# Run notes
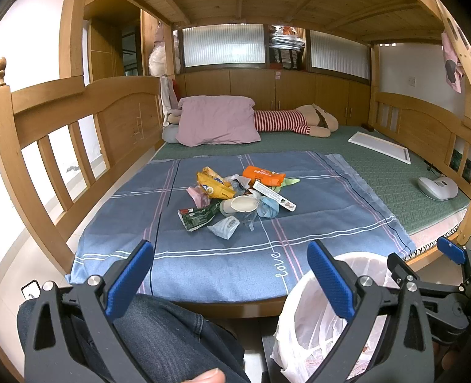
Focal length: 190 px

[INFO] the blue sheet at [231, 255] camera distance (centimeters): 41.5
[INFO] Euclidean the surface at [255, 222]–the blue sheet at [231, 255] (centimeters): 12.9
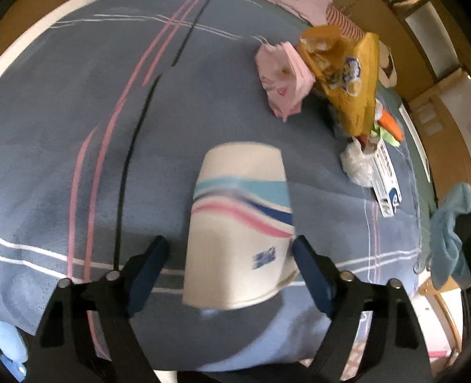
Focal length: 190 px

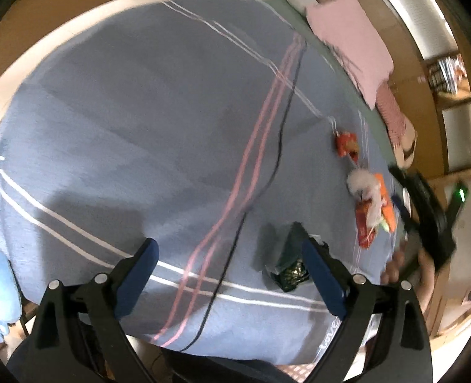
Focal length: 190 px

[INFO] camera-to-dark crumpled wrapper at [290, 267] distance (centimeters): 16.8
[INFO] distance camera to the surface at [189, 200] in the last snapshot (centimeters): 15.6
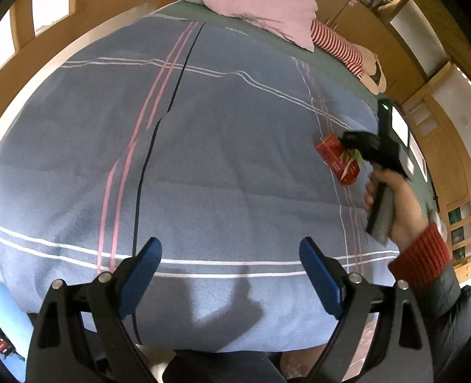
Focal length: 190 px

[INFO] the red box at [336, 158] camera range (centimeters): 28.1
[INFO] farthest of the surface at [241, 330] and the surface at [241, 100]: surface at [241, 100]
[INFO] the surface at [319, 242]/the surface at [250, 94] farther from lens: surface at [250, 94]
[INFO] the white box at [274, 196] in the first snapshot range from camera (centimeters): 51.9
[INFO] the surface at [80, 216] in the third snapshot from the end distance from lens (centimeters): 9.4
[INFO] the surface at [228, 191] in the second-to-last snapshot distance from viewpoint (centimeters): 17.8
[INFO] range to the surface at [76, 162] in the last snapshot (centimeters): 15.1
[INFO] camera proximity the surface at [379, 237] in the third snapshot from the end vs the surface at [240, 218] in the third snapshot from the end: surface at [240, 218] in the third snapshot from the end
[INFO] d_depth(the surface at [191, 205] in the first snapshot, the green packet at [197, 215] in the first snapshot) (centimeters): 9.0
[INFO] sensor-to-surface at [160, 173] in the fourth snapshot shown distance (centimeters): 18.5
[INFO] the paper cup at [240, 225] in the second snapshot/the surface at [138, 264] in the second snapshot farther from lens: paper cup at [240, 225] in the second snapshot
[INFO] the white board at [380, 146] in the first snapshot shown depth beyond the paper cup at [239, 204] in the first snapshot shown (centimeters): 58.1
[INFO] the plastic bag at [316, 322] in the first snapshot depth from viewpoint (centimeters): 32.9
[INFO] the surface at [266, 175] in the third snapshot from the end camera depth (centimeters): 10.9
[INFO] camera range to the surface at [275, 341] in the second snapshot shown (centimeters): 12.7
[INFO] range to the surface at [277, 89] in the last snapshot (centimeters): 32.7
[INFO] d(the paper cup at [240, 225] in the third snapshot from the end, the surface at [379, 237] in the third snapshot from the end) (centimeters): 26.8
